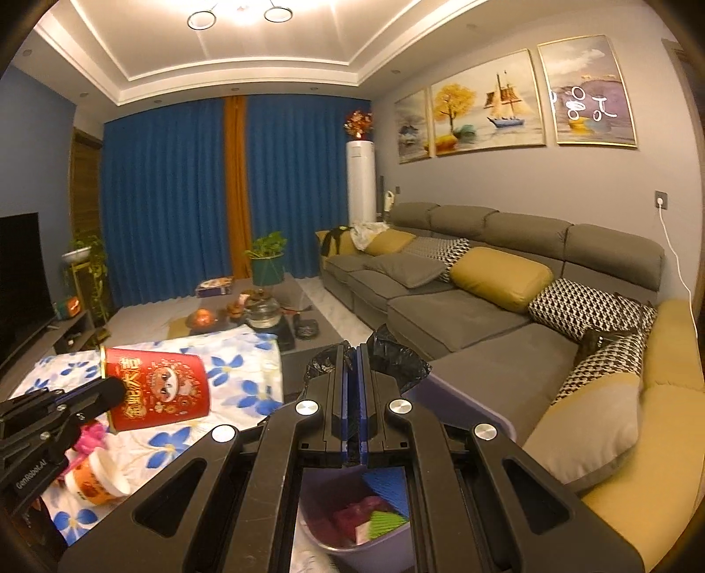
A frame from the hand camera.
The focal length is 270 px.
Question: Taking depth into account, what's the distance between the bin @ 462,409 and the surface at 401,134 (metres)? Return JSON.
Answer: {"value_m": 3.14}

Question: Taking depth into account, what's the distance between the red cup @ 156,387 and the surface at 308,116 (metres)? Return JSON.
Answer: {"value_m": 3.64}

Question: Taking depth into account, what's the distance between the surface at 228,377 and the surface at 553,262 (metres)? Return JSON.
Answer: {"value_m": 1.67}

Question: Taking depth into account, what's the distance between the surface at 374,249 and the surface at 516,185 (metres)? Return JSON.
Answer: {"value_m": 1.39}

